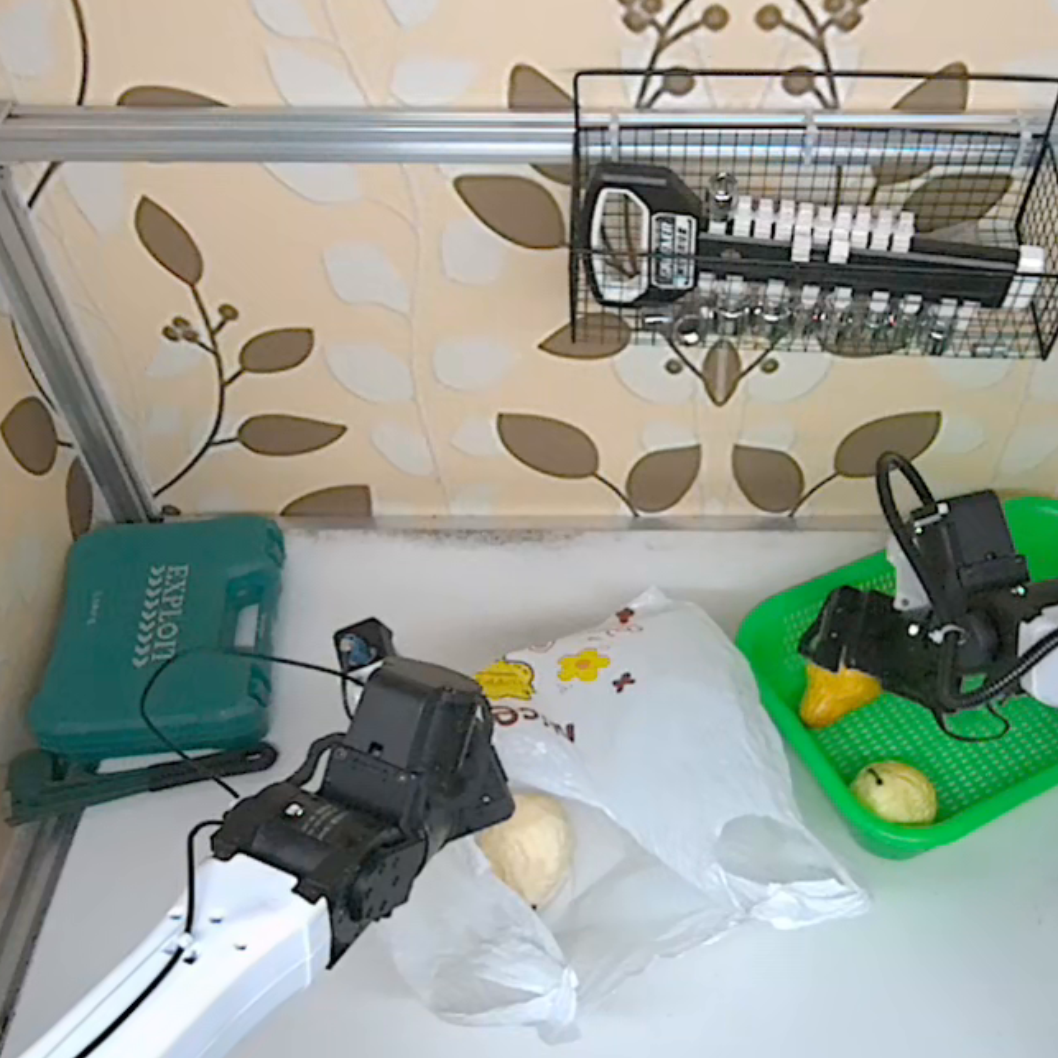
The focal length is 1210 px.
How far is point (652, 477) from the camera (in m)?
1.236
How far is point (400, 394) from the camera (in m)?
1.152
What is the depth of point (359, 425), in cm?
118.9
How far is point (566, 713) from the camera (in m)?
0.870
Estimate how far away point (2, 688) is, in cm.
103.5
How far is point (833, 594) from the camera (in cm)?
95.7
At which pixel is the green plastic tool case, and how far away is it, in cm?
(160, 640), 108.2 cm
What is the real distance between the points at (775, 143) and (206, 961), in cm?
72.4
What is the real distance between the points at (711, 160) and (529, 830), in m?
0.540
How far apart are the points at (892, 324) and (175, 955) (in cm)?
66.7
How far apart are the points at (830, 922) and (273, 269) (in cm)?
73.3
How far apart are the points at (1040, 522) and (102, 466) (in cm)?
90.7
